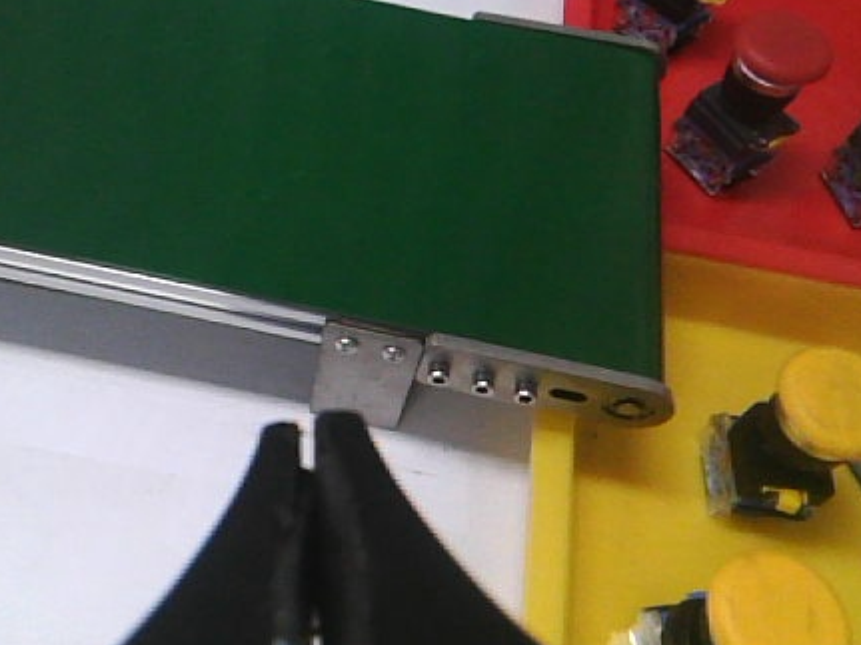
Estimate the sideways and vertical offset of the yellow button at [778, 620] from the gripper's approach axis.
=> right by 12.4 cm and down by 11.9 cm
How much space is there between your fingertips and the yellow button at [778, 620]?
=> 20.3 cm
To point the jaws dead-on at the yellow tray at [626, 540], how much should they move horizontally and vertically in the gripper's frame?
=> right by 11.2 cm and down by 15.5 cm
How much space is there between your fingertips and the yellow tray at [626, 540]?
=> 26.8 cm
